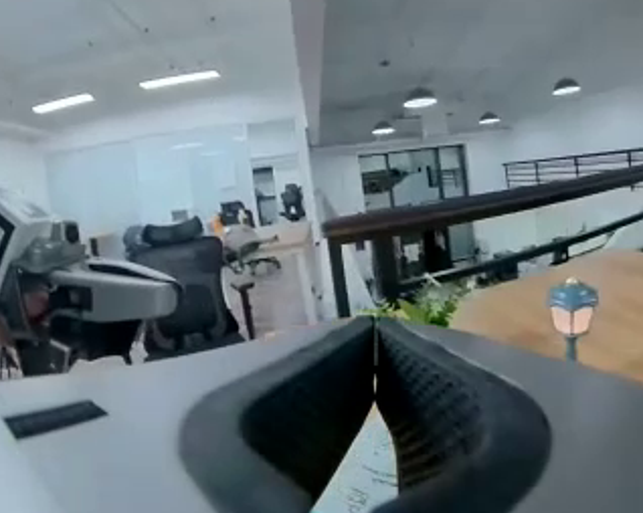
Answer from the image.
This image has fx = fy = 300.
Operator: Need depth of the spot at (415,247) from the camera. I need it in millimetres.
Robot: 7105 mm.
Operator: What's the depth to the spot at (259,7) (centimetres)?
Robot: 303.5 cm.
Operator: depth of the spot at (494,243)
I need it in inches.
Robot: 247.3 in.
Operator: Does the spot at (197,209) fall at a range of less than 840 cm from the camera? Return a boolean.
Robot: True
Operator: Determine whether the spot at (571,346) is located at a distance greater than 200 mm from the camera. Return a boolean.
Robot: True
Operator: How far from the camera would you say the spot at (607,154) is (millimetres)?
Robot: 3685 mm.
